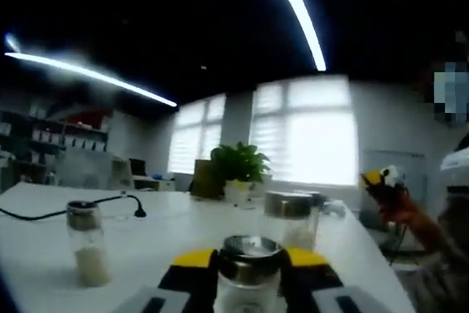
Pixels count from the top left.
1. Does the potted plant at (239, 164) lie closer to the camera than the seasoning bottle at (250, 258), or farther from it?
farther
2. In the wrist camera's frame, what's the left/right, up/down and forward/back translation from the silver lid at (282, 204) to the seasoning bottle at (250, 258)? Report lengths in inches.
1.3 inches to the left, then 0.6 inches down, then 3.5 inches back
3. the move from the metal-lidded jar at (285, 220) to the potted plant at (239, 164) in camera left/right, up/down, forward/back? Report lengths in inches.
3.8 inches to the left, then 3.9 inches up, then 33.7 inches forward
